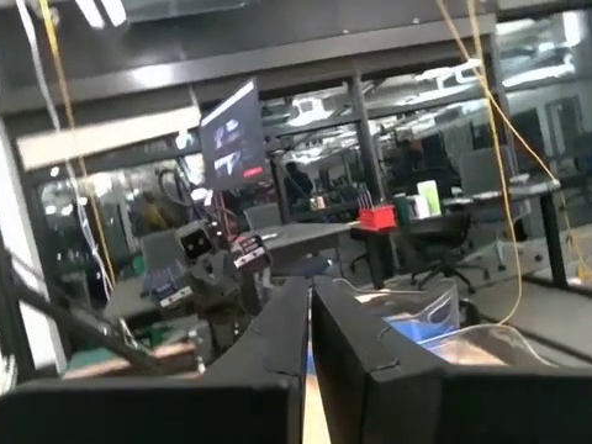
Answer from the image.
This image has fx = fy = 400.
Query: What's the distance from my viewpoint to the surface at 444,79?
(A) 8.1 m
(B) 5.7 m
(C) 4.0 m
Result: C
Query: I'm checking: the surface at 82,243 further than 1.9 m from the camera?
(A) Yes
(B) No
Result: A
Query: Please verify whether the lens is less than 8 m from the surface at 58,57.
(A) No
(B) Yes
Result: B
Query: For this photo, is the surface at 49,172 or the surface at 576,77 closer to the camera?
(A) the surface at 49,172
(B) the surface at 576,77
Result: A
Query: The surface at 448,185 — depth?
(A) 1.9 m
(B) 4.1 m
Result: B
